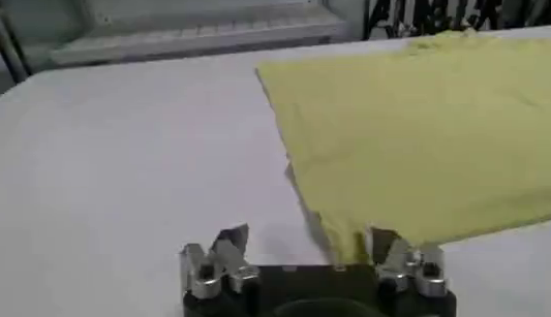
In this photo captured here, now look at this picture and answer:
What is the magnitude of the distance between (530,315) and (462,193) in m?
0.099

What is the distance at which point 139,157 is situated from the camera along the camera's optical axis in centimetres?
34.2

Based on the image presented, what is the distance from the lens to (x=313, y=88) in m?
0.456

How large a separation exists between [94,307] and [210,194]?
111 millimetres

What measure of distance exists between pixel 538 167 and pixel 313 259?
209 millimetres

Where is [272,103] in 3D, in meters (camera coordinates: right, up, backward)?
(-0.003, 0.068, -0.423)

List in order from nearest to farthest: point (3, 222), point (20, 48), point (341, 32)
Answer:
1. point (3, 222)
2. point (20, 48)
3. point (341, 32)

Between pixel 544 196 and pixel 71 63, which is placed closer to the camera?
pixel 544 196

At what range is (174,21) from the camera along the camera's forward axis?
120.6cm

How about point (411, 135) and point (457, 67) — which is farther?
point (457, 67)

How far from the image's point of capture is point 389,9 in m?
1.220

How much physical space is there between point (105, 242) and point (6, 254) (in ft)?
0.223

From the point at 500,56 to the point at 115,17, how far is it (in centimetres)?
127.9

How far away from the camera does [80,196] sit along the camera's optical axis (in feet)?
0.967

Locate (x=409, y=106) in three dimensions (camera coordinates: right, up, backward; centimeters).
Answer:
(15.6, 6.0, -38.8)

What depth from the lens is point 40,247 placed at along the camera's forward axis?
0.247 m

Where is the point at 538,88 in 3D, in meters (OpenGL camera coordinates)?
(0.324, 0.087, -0.404)

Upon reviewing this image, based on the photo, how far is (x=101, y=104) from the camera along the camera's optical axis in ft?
1.540

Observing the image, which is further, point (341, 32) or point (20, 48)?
point (341, 32)

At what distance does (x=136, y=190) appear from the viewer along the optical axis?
29.5cm

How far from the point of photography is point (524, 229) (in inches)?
8.81

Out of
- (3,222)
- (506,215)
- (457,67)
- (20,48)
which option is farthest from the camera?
(20,48)

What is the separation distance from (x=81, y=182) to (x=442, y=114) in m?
0.370
